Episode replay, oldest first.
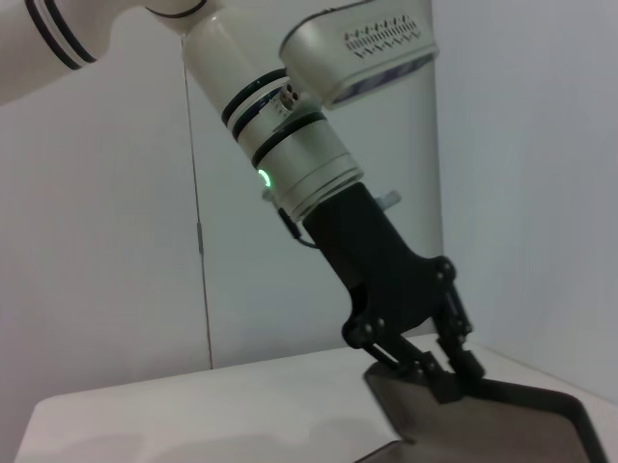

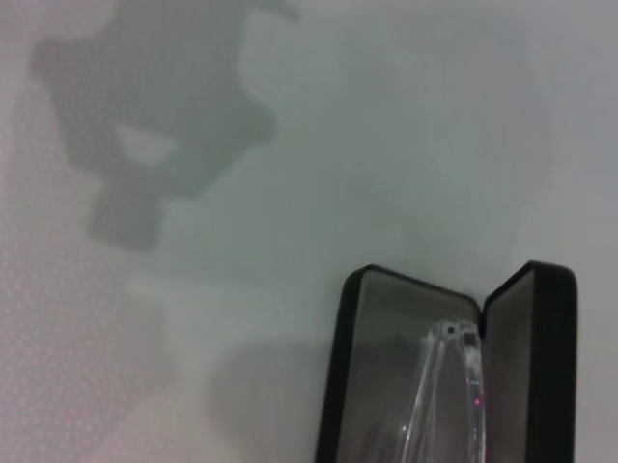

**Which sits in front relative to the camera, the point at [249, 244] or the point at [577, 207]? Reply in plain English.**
The closer one is the point at [249, 244].

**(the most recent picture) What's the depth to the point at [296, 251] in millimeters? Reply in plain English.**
About 256 mm from the camera.

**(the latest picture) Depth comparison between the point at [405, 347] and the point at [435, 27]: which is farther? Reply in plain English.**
I think the point at [435, 27].

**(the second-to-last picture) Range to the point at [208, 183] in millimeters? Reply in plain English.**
Roughly 786 mm from the viewpoint.

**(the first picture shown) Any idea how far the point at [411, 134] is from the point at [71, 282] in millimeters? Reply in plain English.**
513 mm or so.

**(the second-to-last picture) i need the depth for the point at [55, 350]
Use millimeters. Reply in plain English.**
Roughly 764 mm.

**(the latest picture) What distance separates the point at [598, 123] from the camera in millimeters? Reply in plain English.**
Somewhere near 375 mm.

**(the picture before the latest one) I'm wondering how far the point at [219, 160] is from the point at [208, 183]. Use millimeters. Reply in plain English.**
Around 34 mm.

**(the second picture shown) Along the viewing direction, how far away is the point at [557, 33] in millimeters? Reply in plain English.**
380 mm from the camera.

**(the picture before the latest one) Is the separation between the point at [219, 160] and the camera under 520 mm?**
no

